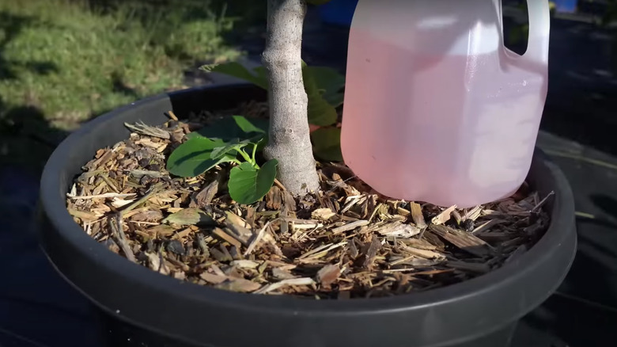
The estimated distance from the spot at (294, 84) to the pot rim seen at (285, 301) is 237 millimetres.
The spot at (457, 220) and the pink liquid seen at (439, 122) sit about 88 millimetres from each other.
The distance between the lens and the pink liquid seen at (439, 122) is 771 millimetres.
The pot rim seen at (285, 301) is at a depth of 625 millimetres.
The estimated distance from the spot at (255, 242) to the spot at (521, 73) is 261 millimetres.
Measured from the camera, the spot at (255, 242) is 739 millimetres away.
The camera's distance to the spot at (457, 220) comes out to 792 millimetres.
